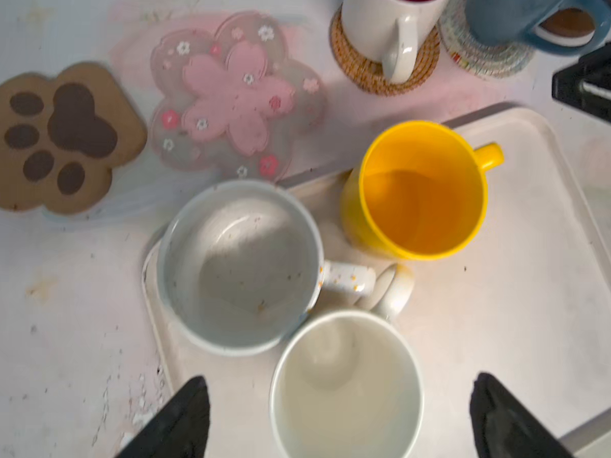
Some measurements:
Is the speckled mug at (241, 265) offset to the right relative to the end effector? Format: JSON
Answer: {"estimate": false}
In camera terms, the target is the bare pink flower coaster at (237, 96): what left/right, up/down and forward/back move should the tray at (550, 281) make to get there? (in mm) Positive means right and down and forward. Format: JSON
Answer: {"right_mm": -281, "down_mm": -155, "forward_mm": -7}
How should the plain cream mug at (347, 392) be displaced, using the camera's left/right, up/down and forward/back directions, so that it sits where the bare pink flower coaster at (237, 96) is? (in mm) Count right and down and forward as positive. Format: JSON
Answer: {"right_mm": -97, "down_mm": -214, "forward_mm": 52}
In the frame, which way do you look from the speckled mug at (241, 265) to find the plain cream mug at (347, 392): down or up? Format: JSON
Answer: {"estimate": "down"}
